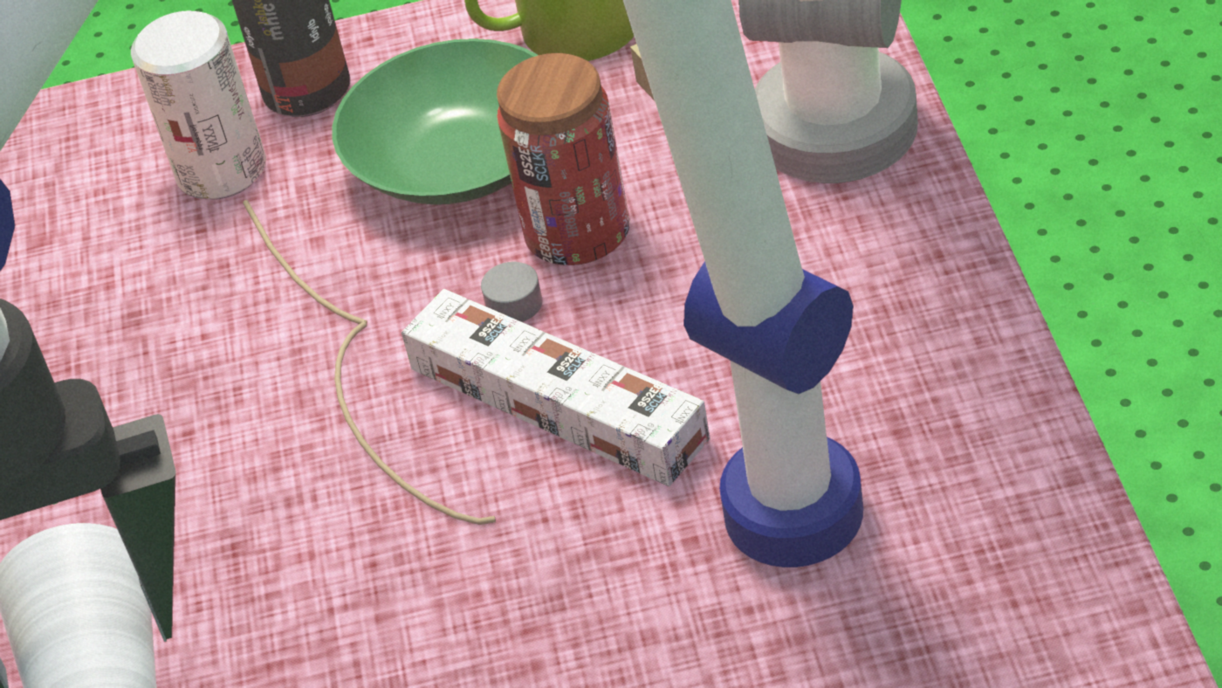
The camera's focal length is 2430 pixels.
The distance from the camera to the jar @ column 562, row 159 is 1.54 meters.
For the spot at pixel column 519, row 622 versus the spot at pixel column 1204, row 152, closer to the camera is the spot at pixel column 519, row 622.
The camera is separated from the bowl @ column 429, row 122 by 1.73 meters.
The camera depth at the can @ column 199, row 104 is 1.64 meters.
From the camera's viewpoint, the closer of the spot at pixel column 470, row 3 and the box @ column 558, row 387 is the box @ column 558, row 387.
